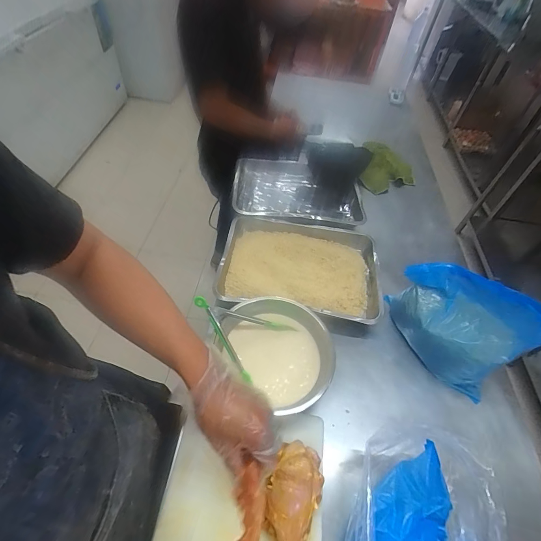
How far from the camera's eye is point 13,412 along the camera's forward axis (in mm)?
215

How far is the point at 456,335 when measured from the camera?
0.60 metres

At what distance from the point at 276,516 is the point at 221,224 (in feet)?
3.68

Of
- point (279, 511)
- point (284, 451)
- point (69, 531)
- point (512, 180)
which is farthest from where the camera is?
point (512, 180)

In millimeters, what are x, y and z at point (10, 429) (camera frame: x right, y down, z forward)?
(-177, 108, 213)

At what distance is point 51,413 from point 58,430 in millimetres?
16

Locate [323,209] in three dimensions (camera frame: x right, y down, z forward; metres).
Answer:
(0.167, -0.192, 0.990)

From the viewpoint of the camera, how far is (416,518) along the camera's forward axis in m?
0.45

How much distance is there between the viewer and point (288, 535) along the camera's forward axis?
1.440ft

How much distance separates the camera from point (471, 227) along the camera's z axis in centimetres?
226.5

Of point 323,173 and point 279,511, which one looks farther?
point 323,173

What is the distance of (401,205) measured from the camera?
3.470 feet

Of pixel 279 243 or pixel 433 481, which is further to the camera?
pixel 279 243

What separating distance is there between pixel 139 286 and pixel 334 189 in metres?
0.80

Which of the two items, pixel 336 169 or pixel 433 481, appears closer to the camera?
pixel 433 481

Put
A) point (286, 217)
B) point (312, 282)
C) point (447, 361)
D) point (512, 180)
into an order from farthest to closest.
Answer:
point (512, 180), point (286, 217), point (312, 282), point (447, 361)

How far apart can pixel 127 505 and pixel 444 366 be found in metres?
0.60

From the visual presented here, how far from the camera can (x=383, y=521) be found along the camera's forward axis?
17.74 inches

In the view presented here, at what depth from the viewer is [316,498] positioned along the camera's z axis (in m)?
0.48

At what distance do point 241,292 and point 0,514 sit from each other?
0.54 m

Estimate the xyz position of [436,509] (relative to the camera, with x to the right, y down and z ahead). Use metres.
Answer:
(0.254, 0.365, 0.480)

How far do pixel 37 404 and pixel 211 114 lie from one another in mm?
1238

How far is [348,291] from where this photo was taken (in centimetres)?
74.4
